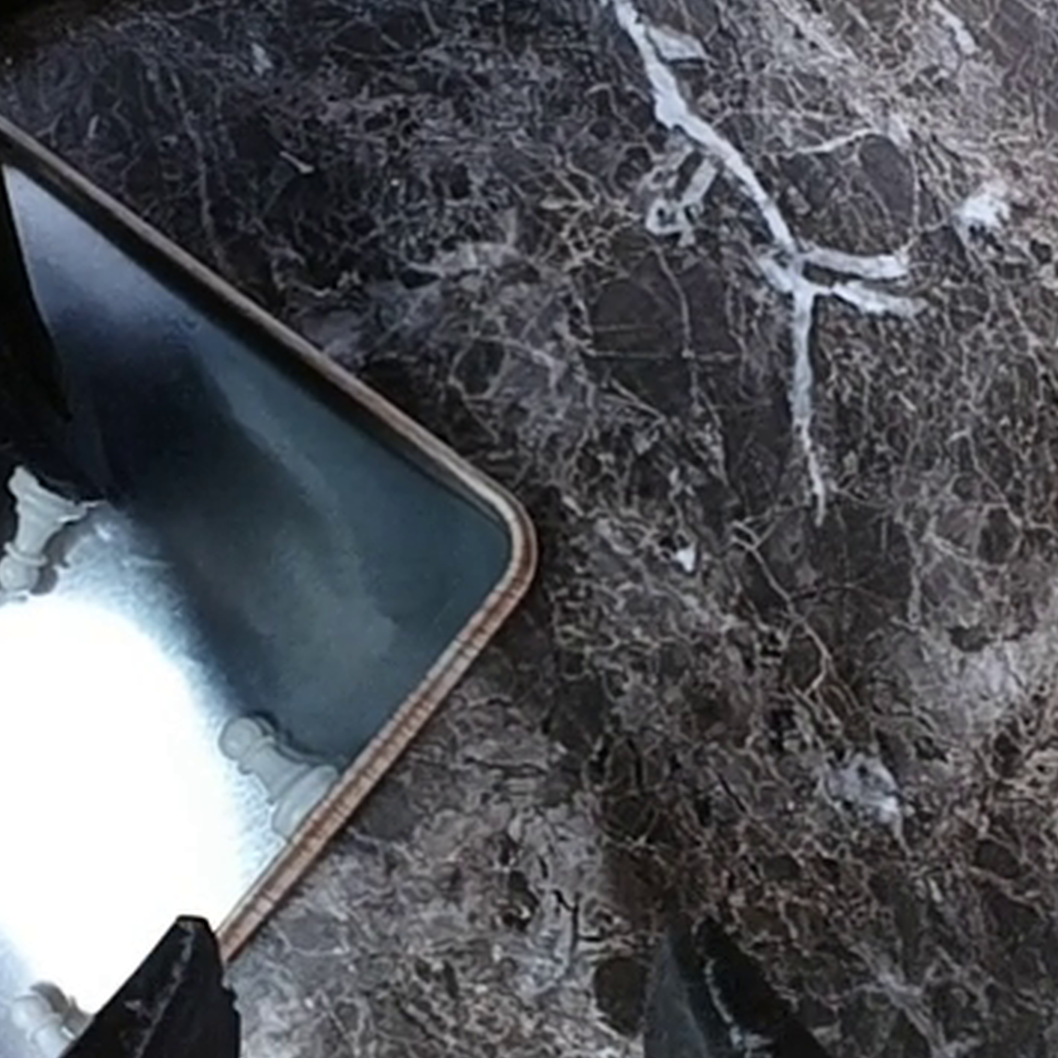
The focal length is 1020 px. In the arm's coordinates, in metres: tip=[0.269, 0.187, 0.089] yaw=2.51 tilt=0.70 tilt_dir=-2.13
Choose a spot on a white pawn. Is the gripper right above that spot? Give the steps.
White pawn: pixel (296, 782)
Spot straight below the gripper: (473, 855)
Error right in the picture ≈ -0.031 m
Error up in the picture ≈ 0.013 m
Picture right, in the arm's axes = (cos(yaw), sin(yaw)) = (cos(2.51), sin(2.51)) = (-0.807, 0.590)
Picture up, in the arm's axes = (-sin(yaw), cos(yaw)) = (-0.590, -0.807)
Move = error right × picture right + error up × picture up = -0.031 × (-0.807, 0.590) + 0.013 × (-0.590, -0.807) = (0.017, -0.029) m
New position = tip + move = (0.269, 0.187) + (0.017, -0.029) = (0.286, 0.158) m
Length of the move = √(0.017² + (-0.029)²) = 0.034 m
Lined up (within 0.02 m)? 0.034 ≥ 0.02, so no
